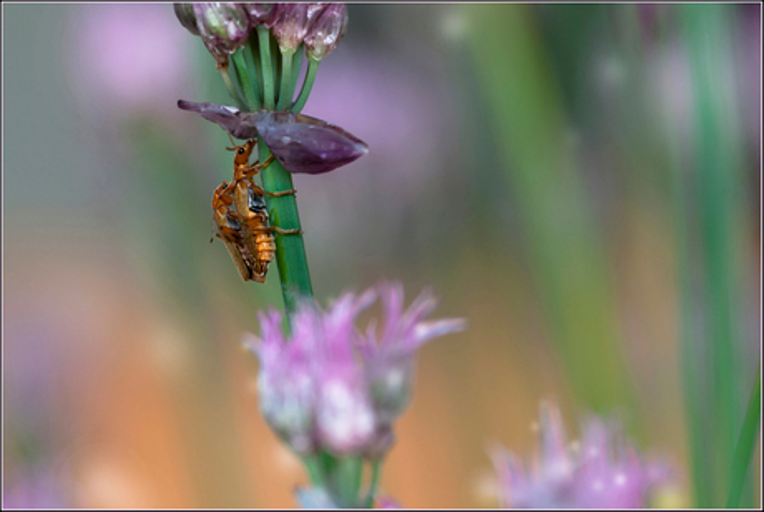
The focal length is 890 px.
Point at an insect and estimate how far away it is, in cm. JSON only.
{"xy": [246, 216], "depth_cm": 7.1}
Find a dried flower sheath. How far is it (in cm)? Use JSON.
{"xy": [288, 137], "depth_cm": 5.7}
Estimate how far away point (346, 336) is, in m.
0.06
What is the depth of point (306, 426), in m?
0.06
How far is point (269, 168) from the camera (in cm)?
6.0
